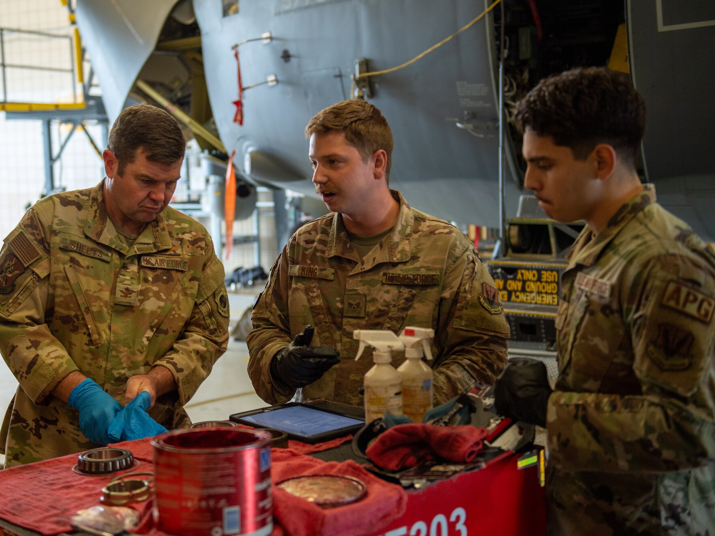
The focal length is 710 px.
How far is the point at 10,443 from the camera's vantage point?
221 centimetres

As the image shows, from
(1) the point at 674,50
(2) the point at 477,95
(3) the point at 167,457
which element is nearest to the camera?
(3) the point at 167,457

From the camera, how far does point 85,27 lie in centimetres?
756

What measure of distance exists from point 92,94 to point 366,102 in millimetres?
13410

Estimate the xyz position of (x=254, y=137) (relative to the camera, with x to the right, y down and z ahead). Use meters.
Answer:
(-0.93, -1.19, 6.50)

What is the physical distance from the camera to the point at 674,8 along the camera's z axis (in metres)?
3.77

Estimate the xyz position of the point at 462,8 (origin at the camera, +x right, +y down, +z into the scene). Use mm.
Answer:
(661, -1636, 4496)

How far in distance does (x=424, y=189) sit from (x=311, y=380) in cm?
383

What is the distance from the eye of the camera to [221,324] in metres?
2.43

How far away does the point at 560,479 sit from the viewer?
5.33 feet

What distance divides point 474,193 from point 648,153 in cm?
148

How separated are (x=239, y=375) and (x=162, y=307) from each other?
4.28 meters

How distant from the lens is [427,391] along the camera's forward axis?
171 cm

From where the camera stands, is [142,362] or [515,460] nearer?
[515,460]

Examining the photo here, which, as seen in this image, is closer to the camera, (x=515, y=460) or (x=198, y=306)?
(x=515, y=460)

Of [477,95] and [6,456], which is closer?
[6,456]

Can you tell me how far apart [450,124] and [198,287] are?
10.0 ft

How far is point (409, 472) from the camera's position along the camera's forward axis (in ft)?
4.75

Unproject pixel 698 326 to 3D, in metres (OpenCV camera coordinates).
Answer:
(0.63, 0.11, 1.32)

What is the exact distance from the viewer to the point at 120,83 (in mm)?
7307

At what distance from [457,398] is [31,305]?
1.29 m

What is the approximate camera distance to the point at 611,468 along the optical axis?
1401 millimetres

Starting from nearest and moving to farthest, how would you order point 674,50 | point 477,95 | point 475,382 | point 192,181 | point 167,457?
point 167,457 < point 475,382 < point 674,50 < point 477,95 < point 192,181
